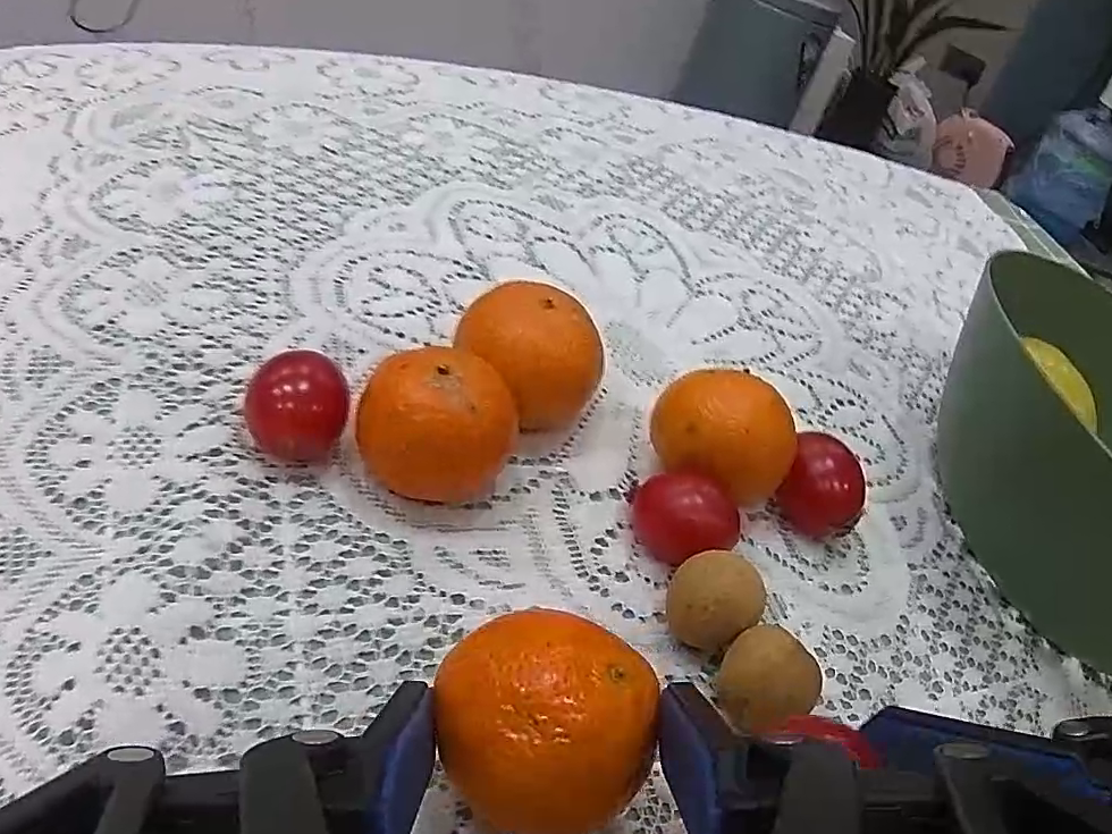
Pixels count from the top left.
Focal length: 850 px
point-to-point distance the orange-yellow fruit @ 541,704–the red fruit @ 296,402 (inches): 4.6
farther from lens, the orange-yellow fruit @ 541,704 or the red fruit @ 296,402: red fruit
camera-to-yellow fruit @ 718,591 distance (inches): 8.5
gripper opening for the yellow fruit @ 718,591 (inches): 1.1
